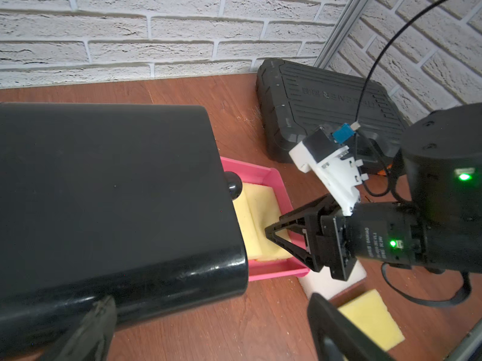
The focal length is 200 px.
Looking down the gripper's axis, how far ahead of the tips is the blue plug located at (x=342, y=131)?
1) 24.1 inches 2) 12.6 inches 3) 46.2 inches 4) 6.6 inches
4

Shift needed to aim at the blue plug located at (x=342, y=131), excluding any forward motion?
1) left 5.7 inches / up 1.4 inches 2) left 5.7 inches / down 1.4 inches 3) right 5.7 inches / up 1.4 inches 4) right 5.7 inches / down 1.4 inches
3

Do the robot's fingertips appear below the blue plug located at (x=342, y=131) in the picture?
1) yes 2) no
1

